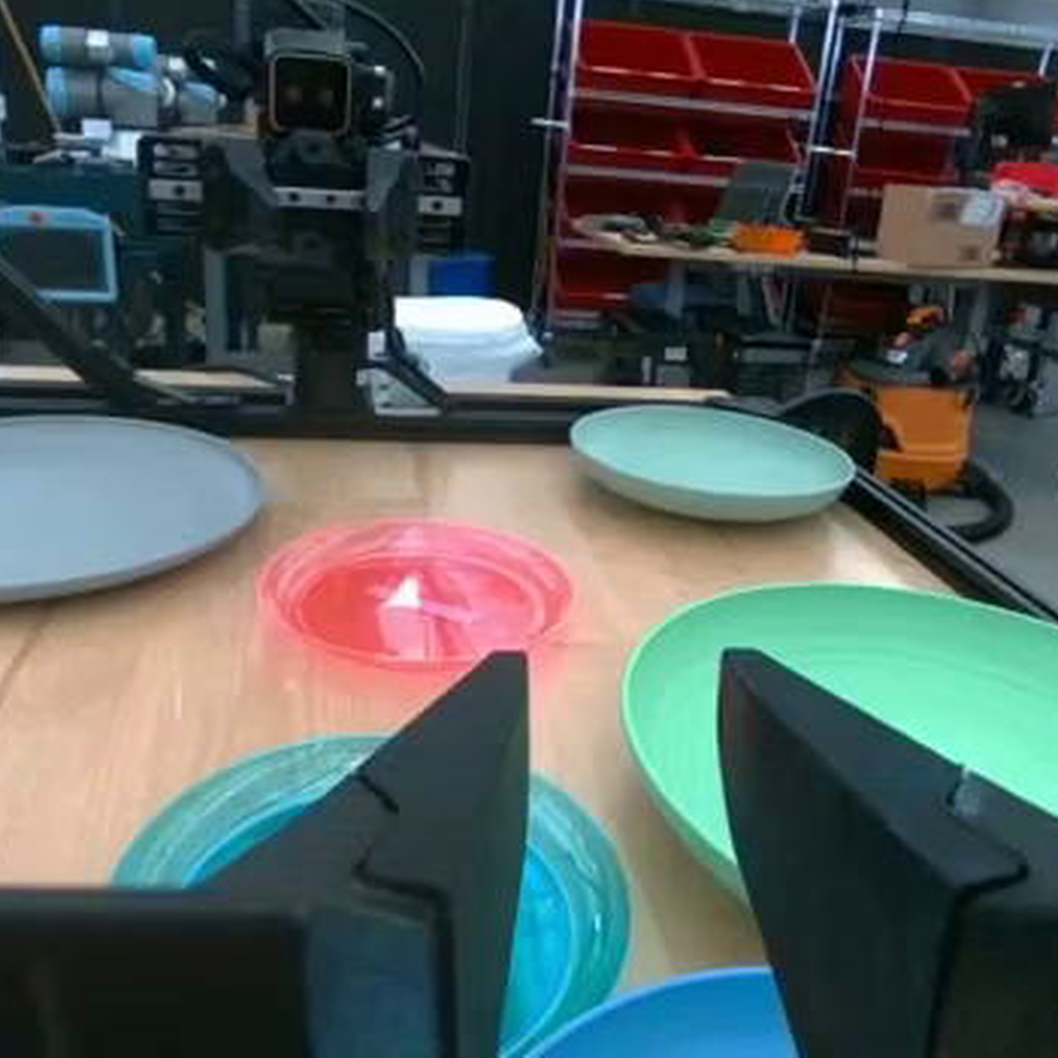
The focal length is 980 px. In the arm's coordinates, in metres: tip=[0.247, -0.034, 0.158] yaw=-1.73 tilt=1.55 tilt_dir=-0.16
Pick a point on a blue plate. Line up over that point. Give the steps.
Blue plate: pixel (234, 811)
Where the gripper would land: below the picture
Error right in the picture ≈ -0.098 m
Error up in the picture ≈ 0.183 m
Picture right, in the arm's axes = (cos(yaw), sin(yaw)) = (cos(-1.73), sin(-1.73)) = (-0.159, -0.987)
Picture up, in the arm's axes = (-sin(yaw), cos(yaw)) = (0.987, -0.159)
Move = error right · picture right + error up · picture up = -0.098 · (-0.159, -0.987) + 0.183 · (0.987, -0.159) = (0.196, 0.068) m
Target = tip + move = (0.247, -0.034) + (0.196, 0.068) = (0.443, 0.034) m
Distance to move = √(0.196² + 0.068²) = 0.207 m
Lined up to begin with (within 0.02 m)? 0.207 ≥ 0.02, so no
